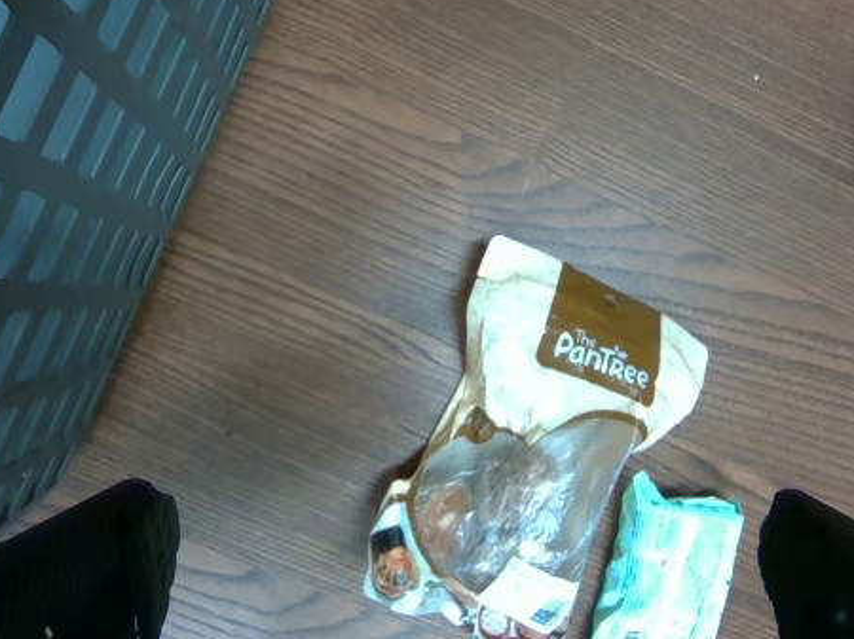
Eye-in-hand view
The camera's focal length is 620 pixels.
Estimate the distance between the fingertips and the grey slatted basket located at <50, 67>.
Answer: 16 centimeters
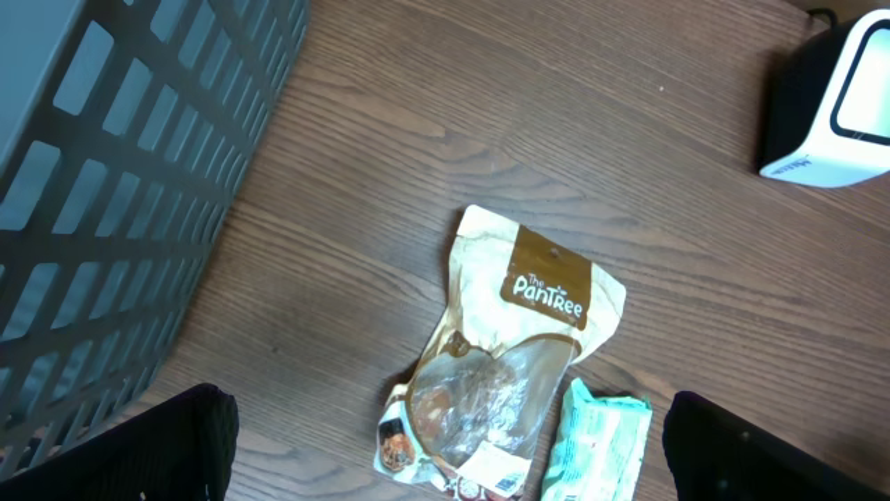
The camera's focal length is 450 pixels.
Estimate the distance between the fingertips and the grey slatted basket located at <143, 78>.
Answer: 16 centimeters
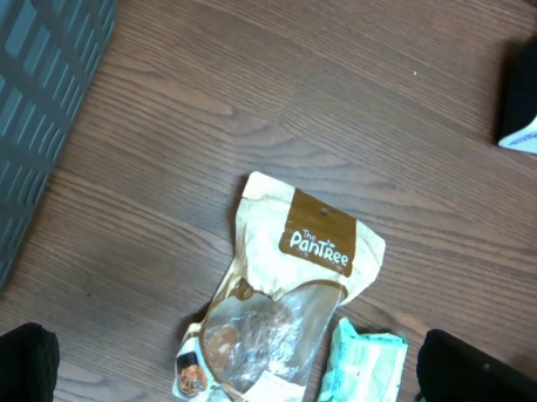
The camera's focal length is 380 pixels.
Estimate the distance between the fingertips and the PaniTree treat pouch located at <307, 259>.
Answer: 24 centimeters
